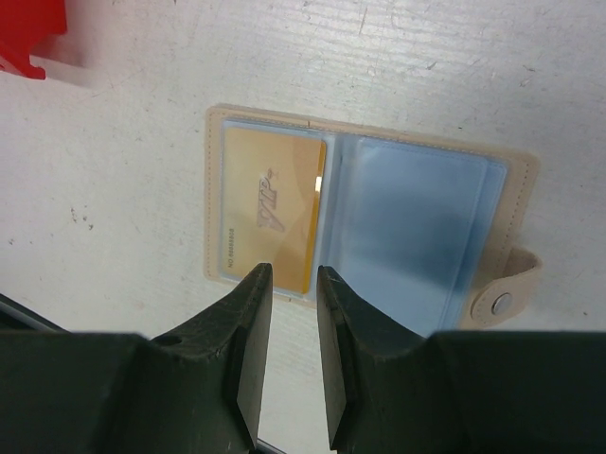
What's the approach-axis offset to the bin at x=28, y=39 from the fingertips in centimetres?
12.7 cm
Lateral shift needed to align the end effector with the bin at x=28, y=39 in centimetres?
14.7 cm left
gripper has to go left to reach the credit card at x=276, y=222?
yes
